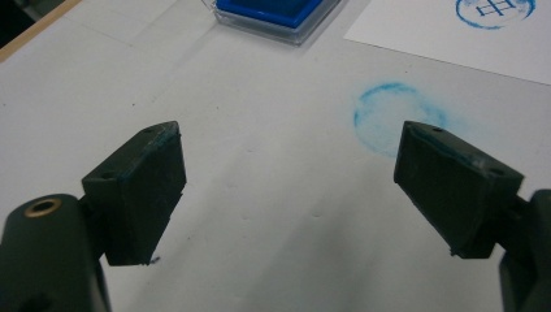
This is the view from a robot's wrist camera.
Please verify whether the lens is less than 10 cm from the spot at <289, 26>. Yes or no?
no
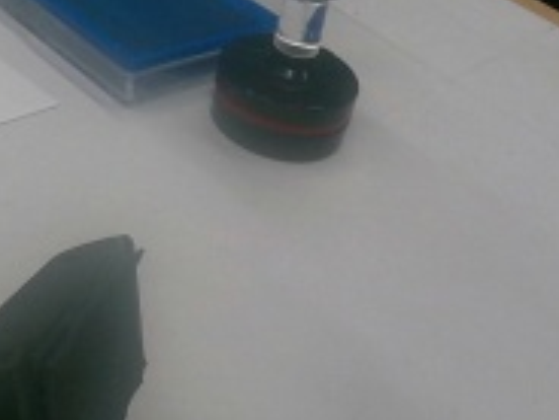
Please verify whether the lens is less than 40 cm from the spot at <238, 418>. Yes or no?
yes
